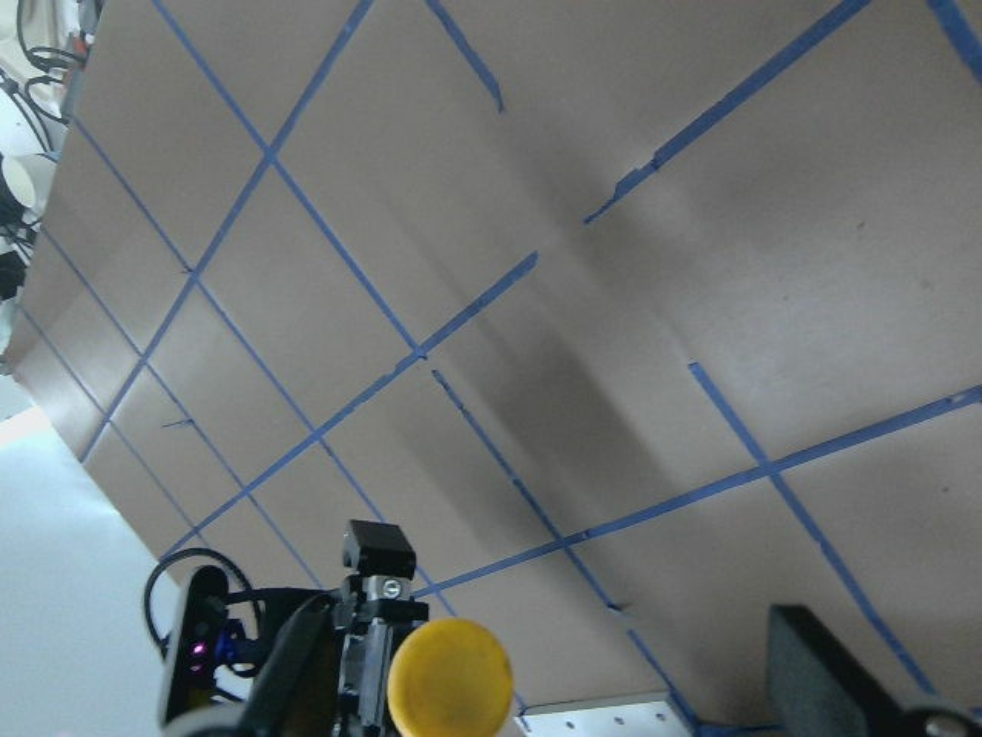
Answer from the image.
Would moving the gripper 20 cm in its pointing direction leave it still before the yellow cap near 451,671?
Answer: No
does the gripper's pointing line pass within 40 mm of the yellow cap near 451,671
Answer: No
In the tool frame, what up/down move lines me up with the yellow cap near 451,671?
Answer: 7.1 cm down
